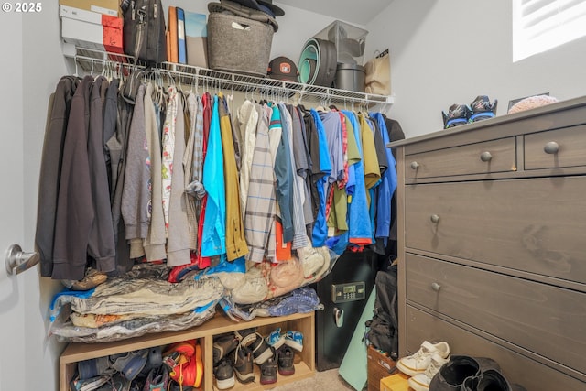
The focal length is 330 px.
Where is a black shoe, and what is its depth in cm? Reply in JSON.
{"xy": [244, 364], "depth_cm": 163.8}
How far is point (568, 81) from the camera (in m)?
1.26
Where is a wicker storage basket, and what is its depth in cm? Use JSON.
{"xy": [238, 44], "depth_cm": 159.2}
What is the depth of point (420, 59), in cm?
187.6
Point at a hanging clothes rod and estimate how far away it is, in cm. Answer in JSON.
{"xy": [225, 79], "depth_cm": 174.2}
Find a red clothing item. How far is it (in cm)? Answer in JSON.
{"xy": [201, 217], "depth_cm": 141.9}
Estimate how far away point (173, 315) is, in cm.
146.7
